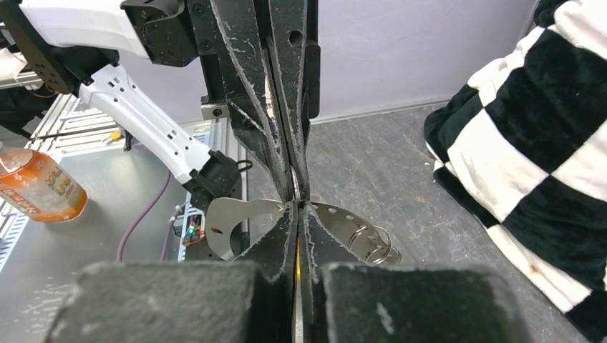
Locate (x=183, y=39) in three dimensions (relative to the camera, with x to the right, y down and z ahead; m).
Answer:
(-0.099, -0.112, 0.258)

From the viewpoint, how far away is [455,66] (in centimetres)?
78.5

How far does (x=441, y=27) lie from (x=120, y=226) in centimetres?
81.8

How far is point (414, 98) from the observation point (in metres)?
0.842

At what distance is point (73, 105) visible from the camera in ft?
3.003

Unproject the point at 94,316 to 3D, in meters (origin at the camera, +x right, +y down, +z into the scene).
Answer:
(-0.020, 0.014, 0.030)

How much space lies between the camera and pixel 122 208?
64.2 cm

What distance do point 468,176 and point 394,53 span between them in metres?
0.357

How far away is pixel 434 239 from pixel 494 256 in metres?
0.094

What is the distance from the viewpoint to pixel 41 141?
0.819 metres

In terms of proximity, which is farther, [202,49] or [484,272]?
[202,49]

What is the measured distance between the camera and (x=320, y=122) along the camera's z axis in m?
0.765

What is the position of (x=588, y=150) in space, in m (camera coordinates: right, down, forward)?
(0.373, -0.029, 0.399)

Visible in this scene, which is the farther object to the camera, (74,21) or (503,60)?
(503,60)

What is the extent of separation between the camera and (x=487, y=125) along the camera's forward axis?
1.687ft

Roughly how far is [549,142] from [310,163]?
1.354ft

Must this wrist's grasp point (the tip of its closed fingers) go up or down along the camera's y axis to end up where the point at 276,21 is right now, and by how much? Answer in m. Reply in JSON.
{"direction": "up", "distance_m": 0.091}

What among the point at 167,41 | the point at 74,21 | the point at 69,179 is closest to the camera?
the point at 167,41

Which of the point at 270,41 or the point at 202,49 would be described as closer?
the point at 270,41

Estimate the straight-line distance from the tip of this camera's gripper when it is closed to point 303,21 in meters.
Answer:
0.092

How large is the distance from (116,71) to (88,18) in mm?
136

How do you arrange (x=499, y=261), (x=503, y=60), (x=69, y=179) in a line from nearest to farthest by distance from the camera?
(x=499, y=261) < (x=503, y=60) < (x=69, y=179)

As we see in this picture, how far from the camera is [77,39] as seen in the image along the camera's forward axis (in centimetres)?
34.2

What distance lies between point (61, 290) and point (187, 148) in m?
0.346

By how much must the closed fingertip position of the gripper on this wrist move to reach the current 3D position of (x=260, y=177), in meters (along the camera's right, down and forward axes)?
(-0.088, -0.006, 0.519)

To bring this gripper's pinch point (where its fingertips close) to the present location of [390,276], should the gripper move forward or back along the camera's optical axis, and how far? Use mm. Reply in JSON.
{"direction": "back", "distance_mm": 117}

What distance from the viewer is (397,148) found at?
68.4cm
